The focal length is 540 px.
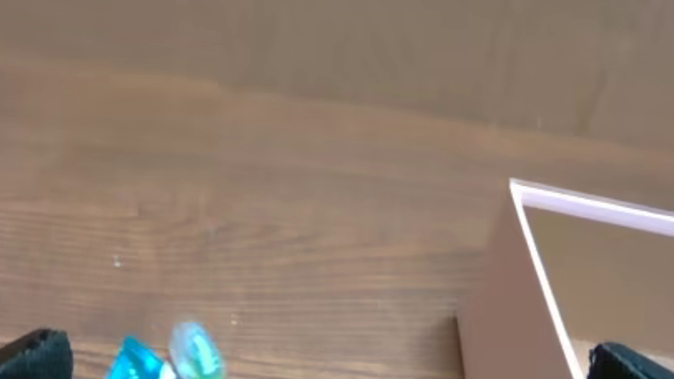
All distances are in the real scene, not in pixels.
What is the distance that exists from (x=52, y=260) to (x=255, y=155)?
0.640 ft

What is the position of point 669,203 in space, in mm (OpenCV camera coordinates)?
(331, 14, 542)

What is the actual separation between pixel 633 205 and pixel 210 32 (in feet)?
1.497

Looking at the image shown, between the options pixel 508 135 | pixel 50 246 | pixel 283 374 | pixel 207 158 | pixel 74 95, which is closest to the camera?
pixel 283 374

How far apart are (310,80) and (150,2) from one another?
184 mm

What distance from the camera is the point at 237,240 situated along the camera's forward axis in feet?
1.235

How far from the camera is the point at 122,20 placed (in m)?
0.549

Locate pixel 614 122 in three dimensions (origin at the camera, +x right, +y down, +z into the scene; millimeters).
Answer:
(333, -81, 650)

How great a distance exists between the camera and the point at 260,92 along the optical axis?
1.944 ft

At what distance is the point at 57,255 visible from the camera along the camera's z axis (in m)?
0.332

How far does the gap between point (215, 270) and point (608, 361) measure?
0.287 m

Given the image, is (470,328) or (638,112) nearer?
(470,328)

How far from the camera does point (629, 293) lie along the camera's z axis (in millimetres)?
330

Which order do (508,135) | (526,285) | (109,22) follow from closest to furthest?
1. (526,285)
2. (109,22)
3. (508,135)

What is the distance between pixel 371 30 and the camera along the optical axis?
569mm

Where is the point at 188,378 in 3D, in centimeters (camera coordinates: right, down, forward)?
(-7.3, 9.2, 26.5)

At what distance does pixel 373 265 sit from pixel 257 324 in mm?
100

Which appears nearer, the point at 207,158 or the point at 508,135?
the point at 207,158

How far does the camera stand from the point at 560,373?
8.04 inches

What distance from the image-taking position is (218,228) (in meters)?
0.383

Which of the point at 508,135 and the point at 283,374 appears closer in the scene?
the point at 283,374

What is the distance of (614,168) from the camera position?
1.925 feet

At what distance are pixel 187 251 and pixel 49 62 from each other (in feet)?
1.125
